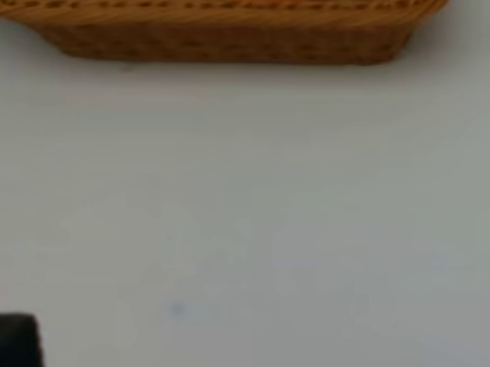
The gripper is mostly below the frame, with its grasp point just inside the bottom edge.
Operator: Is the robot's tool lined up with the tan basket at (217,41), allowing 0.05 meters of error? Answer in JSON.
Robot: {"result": false}
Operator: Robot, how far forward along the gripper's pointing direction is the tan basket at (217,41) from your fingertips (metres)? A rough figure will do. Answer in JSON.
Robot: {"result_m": 0.40}
